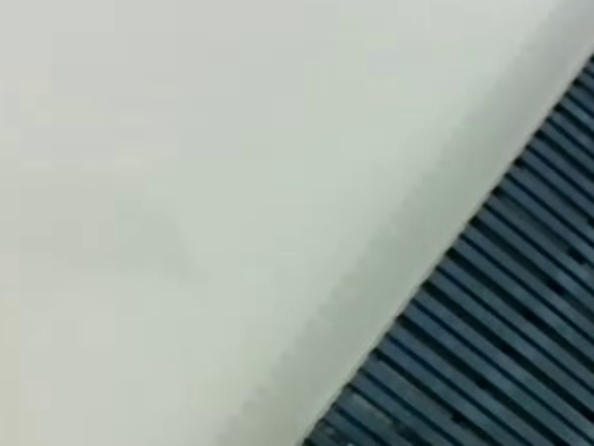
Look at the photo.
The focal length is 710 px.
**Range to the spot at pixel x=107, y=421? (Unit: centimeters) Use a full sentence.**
The range from the camera to the spot at pixel x=107, y=421 is 25.6 cm.

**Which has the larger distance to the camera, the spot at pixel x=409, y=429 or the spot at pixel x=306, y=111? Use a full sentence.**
Between the spot at pixel x=409, y=429 and the spot at pixel x=306, y=111, the one lying at greater depth is the spot at pixel x=306, y=111.

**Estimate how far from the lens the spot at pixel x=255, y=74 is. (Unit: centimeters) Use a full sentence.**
In this image, the depth of the spot at pixel x=255, y=74 is roughly 29.5 cm.

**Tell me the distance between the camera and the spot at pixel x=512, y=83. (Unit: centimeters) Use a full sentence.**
The estimated depth of the spot at pixel x=512, y=83 from the camera is 30.2 cm.

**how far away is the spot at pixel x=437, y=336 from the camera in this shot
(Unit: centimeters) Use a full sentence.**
The spot at pixel x=437, y=336 sits 25.0 cm from the camera.

